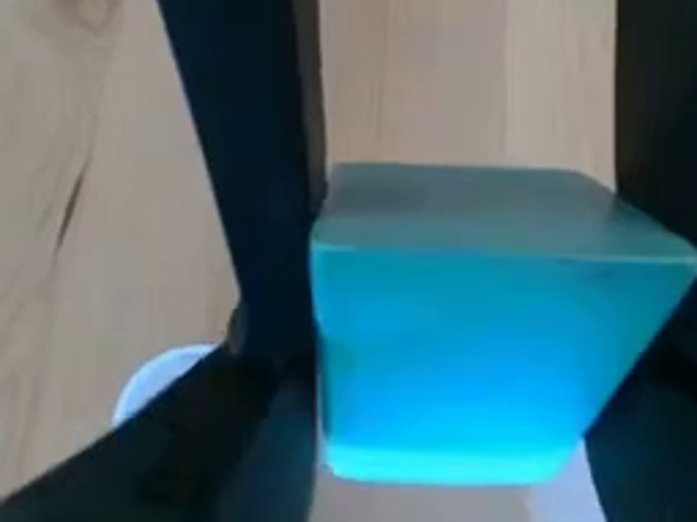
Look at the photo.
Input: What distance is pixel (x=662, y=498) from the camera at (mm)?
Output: Around 84 millimeters.
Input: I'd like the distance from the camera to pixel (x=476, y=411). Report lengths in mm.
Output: It's roughly 92 millimeters from the lens.
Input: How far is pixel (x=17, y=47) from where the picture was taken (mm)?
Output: 306 millimeters, roughly.
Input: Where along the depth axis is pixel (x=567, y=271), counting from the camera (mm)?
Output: It's roughly 75 millimeters from the lens.
